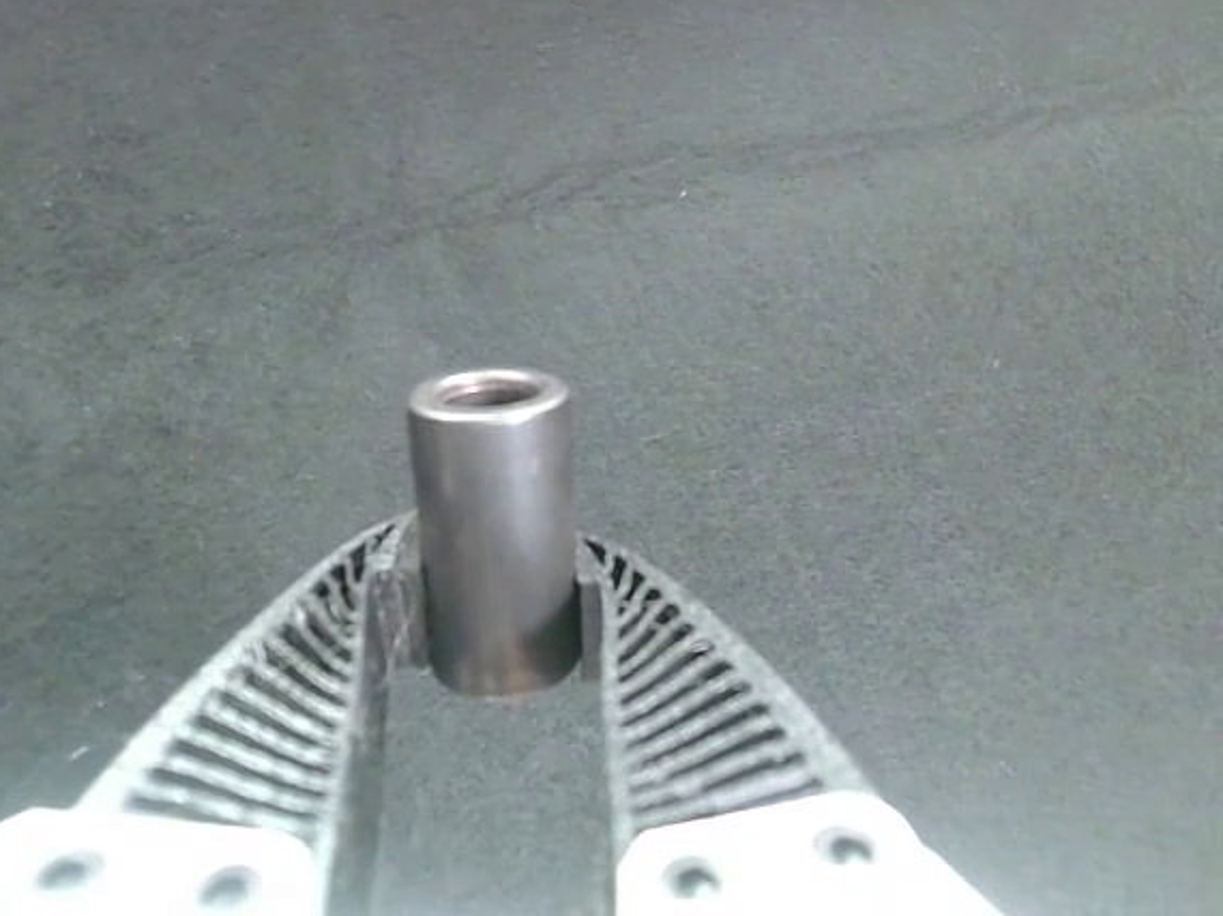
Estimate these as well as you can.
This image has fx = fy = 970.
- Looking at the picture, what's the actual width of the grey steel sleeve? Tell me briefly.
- I'd say 0.7 inches.
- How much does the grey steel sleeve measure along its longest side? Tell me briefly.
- It measures roughly 1.5 inches.
